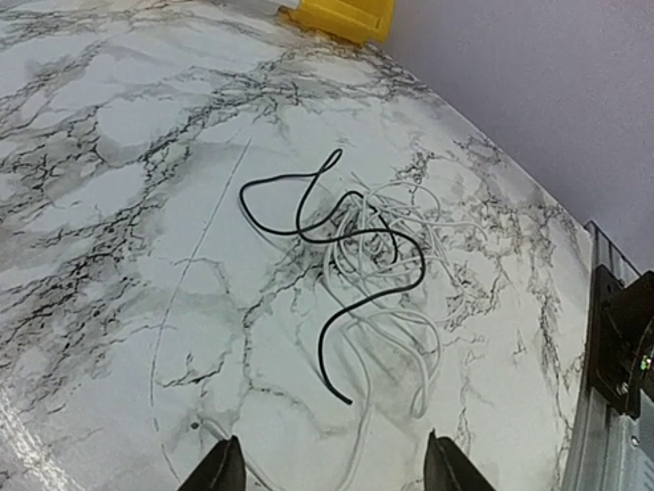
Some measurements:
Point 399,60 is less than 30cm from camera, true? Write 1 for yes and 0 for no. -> 0
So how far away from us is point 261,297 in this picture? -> 21.2cm
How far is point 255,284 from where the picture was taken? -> 21.5cm
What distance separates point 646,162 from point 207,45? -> 53.0cm
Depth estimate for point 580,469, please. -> 23.8cm
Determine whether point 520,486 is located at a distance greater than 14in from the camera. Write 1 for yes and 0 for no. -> 0
